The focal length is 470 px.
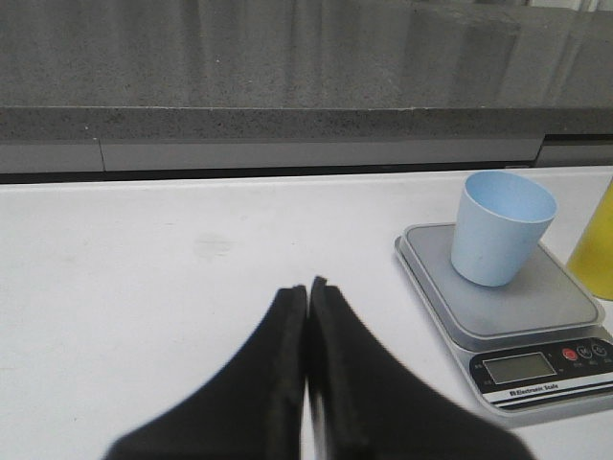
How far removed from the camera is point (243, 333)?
401 millimetres

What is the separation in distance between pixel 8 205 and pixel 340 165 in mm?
391

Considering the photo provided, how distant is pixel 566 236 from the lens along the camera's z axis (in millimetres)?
550

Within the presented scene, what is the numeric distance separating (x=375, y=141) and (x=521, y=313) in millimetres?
295

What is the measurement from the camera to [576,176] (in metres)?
0.67

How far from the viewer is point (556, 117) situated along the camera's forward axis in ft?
2.06

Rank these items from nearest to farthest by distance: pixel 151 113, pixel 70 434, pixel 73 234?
1. pixel 70 434
2. pixel 73 234
3. pixel 151 113

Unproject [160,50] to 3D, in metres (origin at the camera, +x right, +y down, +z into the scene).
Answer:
(-0.209, -0.226, 0.674)

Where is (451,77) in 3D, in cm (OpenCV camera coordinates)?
(21.0, -19.1, 68.7)

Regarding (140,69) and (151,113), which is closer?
(151,113)

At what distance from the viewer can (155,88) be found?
0.56 meters

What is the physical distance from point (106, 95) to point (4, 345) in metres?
0.29

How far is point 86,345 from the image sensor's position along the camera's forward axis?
0.38 meters

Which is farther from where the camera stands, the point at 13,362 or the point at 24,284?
the point at 24,284

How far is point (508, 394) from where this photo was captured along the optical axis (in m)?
0.35

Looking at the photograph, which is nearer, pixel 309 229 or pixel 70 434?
pixel 70 434

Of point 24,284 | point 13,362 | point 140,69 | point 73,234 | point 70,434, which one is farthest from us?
point 140,69

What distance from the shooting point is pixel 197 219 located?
52.3cm

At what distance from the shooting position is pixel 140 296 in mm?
426

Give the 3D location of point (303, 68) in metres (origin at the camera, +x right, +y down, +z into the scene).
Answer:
(-0.006, -0.197, 0.663)

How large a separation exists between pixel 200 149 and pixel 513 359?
0.40 m

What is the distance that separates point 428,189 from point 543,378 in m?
0.30

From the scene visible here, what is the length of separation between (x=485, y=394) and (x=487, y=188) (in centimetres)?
17.0
